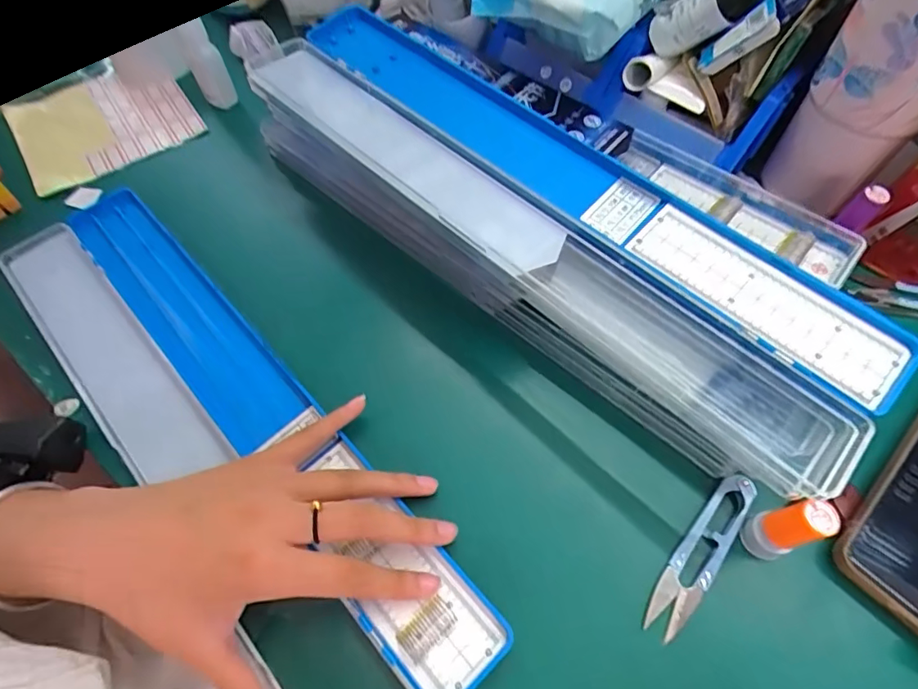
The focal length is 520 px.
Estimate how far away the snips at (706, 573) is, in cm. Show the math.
Edges: (753, 482), (663, 641)
Actual size ~ 10.2 cm
Size in the image = sqrt((753 - 663)**2 + (641 - 482)**2) = 183 px
Distance = focal length * actual size / size in the image = 520 * 10.2 / 183 = 29.0 cm
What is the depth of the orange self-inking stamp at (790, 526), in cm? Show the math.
Edges: (743, 546), (836, 510)
Actual size ~ 5.3 cm
Size in the image = sqrt((836 - 743)**2 + (546 - 510)**2) = 100 px
Distance = focal length * actual size / size in the image = 520 * 5.3 / 100 = 27.6 cm
